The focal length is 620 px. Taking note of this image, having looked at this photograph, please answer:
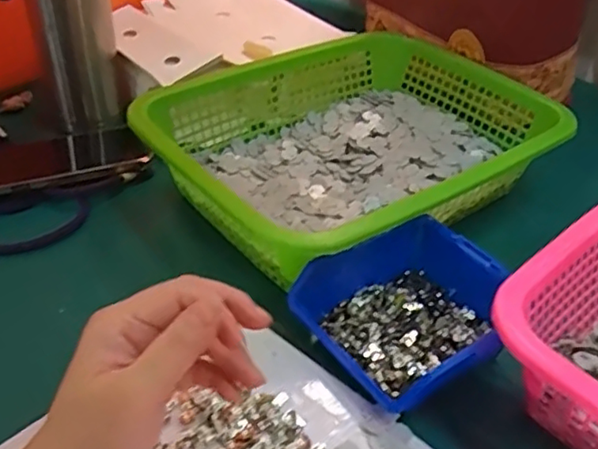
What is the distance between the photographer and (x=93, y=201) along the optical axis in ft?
1.863

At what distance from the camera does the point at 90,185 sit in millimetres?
579

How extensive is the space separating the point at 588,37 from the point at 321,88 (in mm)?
368

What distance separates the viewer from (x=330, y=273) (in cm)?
45.4

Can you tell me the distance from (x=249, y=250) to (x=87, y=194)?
0.179 metres

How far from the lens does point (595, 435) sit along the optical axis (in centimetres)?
35.6

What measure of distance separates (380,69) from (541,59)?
0.553 feet

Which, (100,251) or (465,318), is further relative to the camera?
(100,251)

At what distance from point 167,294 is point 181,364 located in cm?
3.6

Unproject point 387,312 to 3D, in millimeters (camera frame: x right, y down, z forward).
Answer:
(65, 65, 460)

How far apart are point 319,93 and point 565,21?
0.262m

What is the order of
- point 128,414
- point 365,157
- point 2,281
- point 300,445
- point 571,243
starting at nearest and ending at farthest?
point 128,414, point 300,445, point 571,243, point 2,281, point 365,157

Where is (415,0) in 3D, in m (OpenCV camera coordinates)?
(0.131, -0.251, 0.695)

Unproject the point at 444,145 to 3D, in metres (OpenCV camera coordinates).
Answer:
(0.144, -0.079, 0.615)

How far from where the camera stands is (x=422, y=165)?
1.950 feet

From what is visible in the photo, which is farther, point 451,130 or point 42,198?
point 451,130

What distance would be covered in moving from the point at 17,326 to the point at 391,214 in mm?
372

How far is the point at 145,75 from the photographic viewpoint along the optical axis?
0.684 meters

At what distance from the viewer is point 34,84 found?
73.4cm

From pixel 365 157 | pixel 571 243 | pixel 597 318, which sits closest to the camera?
pixel 571 243

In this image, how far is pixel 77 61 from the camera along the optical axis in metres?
0.634

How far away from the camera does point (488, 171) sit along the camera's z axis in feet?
1.574

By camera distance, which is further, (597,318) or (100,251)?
(100,251)
